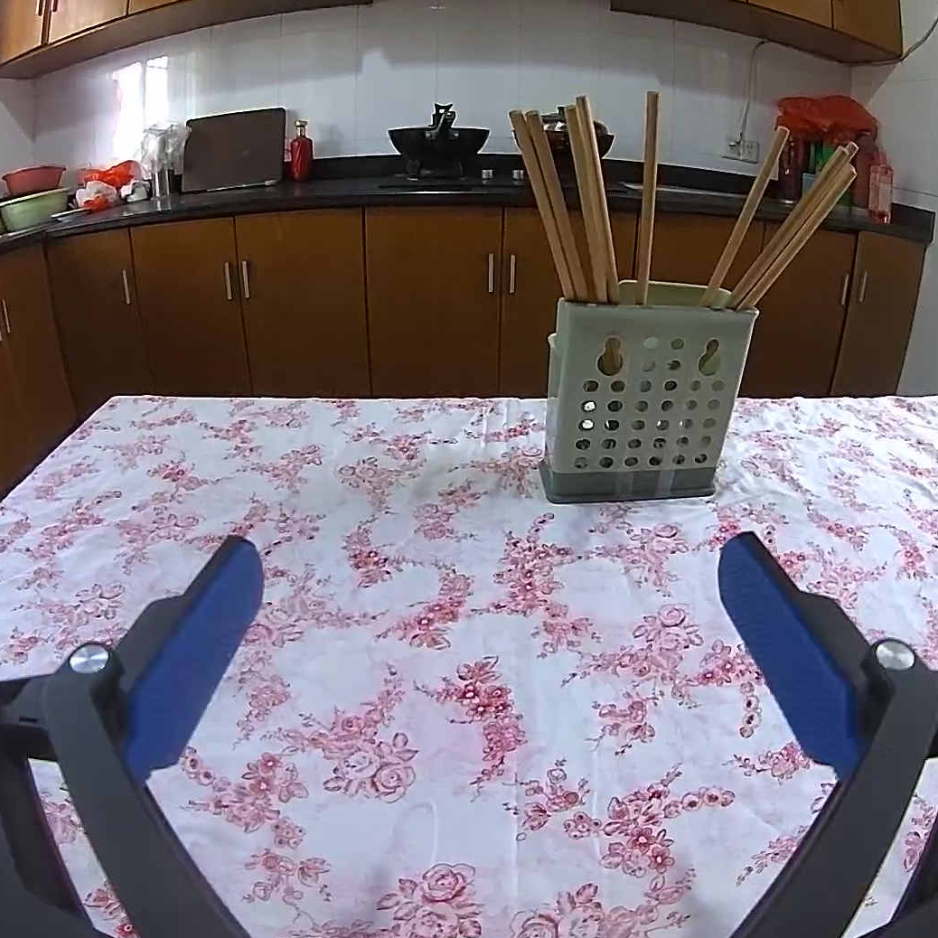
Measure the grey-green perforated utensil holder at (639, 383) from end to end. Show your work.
Real size ≈ 15.5 cm
Edges: (641, 498), (656, 283)
Size in pixels = √((656 - 641)² + (498 - 283)²) = 216 px
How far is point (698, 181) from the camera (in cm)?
198.0
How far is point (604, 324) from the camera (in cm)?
33.0
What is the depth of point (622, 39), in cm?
176.7
